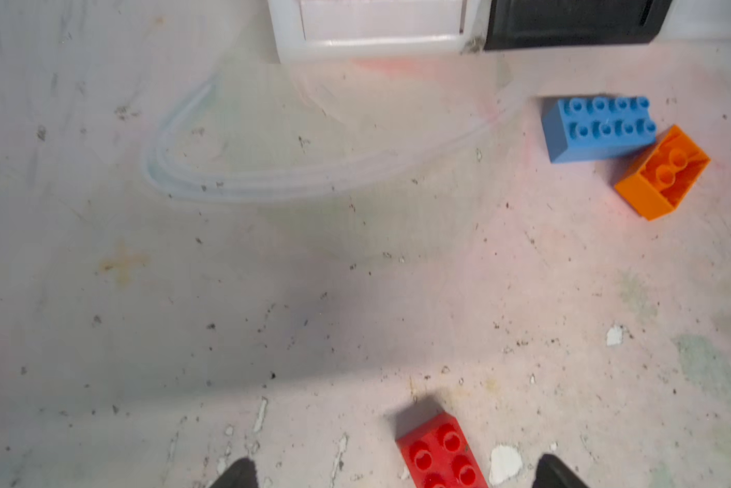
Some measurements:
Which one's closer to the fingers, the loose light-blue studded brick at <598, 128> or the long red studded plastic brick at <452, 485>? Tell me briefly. the long red studded plastic brick
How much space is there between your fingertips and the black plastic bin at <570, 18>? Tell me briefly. Roughly 24.8 cm.
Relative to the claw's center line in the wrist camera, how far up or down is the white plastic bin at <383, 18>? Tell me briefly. Offset is 11.4 cm up.
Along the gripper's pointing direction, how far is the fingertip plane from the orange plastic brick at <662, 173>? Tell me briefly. 16.2 cm from the fingertips.
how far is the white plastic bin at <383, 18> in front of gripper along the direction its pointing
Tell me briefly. Looks like 16.4 cm.
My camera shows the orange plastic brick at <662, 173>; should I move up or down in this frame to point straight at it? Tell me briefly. Move the hand up.
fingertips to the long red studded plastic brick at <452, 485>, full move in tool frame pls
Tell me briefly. Shift 2.8 cm right, 7.6 cm down and 4.2 cm forward.
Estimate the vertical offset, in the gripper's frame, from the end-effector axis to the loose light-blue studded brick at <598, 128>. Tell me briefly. Shift 6.1 cm up.
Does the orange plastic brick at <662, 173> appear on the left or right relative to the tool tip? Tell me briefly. Hmm, right.
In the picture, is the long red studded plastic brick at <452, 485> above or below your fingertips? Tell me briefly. In the picture, the long red studded plastic brick at <452, 485> is below the fingertips.
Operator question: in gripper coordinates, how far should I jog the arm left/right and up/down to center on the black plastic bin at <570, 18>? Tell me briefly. Move the gripper 10.7 cm right and 11.8 cm up.
